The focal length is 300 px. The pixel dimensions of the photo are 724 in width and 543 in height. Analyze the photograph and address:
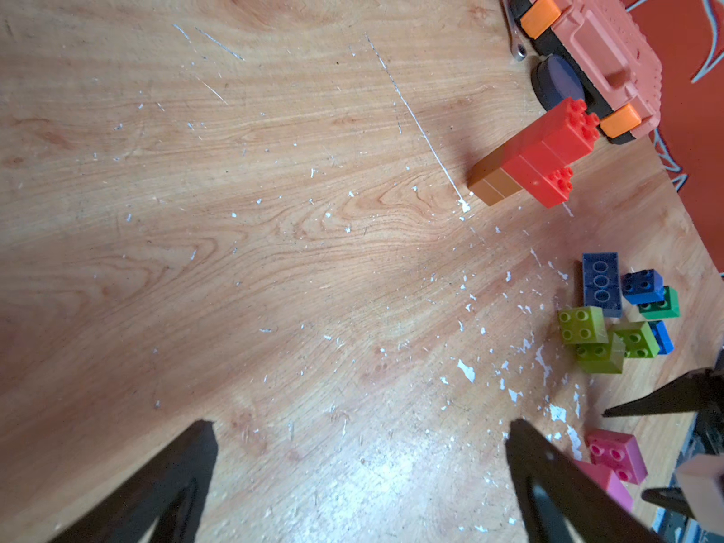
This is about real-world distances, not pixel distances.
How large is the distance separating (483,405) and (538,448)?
182 millimetres

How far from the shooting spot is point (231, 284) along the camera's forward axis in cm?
18.1

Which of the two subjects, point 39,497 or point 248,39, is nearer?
point 39,497

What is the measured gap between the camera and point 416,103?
29.1 centimetres

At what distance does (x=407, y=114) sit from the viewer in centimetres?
28.2

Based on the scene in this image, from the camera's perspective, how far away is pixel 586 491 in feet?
0.223

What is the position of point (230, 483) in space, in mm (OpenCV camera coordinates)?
(-68, 103, 160)

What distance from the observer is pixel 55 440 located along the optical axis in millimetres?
135

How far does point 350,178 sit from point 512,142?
14.8cm

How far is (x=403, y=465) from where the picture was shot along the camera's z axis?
0.673 feet

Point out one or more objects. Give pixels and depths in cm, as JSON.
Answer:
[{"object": "orange case", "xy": [602, 52], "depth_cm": 42.1}, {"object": "lego bricks", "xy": [582, 324], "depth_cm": 29.3}]

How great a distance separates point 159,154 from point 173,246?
0.177 feet

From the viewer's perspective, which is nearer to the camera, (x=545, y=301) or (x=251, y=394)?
(x=251, y=394)

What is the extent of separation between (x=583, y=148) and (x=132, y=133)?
0.997 ft

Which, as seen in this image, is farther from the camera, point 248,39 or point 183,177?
point 248,39

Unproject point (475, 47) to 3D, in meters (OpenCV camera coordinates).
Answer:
(0.137, -0.253, 0.361)

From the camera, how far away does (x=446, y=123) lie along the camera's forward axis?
30.5 centimetres

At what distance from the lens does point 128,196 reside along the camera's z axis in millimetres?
167
